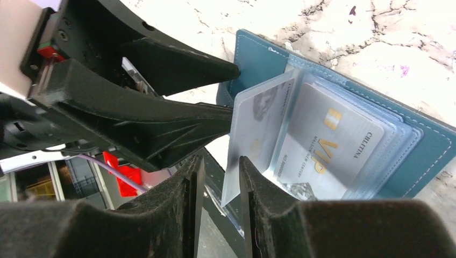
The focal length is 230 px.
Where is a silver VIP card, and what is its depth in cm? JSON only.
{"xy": [334, 133], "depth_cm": 13.6}
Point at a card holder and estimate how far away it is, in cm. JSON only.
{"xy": [263, 60], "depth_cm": 17.6}
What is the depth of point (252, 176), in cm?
10.4
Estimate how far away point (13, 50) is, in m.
0.11
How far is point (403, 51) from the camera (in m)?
0.11
